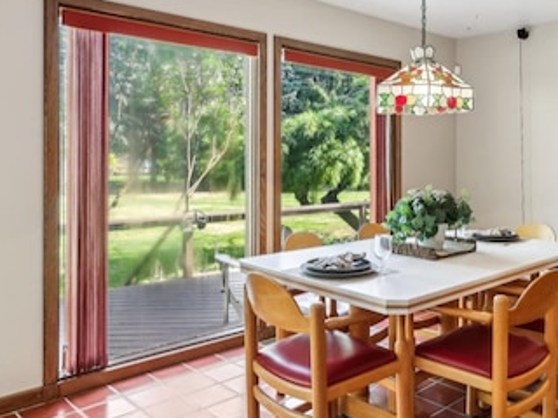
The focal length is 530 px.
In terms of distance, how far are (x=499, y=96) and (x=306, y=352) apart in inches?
137

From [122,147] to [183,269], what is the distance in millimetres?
942

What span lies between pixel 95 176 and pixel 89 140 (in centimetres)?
21

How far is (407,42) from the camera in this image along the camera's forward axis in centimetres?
461

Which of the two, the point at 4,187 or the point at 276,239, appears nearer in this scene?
the point at 4,187

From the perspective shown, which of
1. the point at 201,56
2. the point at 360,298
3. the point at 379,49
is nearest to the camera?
the point at 360,298

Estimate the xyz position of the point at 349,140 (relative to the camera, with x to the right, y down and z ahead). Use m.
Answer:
(0.61, -0.59, 4.47)

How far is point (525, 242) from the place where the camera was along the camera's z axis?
116 inches

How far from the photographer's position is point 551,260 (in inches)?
97.9

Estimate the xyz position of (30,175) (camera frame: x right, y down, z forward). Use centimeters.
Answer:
(-124, -19, 301)

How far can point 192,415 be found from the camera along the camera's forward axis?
2871 mm

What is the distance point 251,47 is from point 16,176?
1.63 metres

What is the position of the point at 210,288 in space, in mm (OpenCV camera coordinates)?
(-480, 579, 4204)

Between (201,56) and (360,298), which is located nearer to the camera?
(360,298)

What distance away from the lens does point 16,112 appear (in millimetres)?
2944

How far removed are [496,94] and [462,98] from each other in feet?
7.86

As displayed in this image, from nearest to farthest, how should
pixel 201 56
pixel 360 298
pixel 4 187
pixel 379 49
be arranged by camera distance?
pixel 360 298
pixel 4 187
pixel 201 56
pixel 379 49

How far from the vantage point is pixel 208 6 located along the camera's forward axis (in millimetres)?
3483

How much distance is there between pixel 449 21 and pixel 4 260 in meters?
3.66

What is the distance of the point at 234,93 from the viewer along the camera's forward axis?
379 centimetres

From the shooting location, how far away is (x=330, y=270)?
2.30 meters

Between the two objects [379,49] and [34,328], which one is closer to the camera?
[34,328]

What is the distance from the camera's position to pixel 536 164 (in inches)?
172
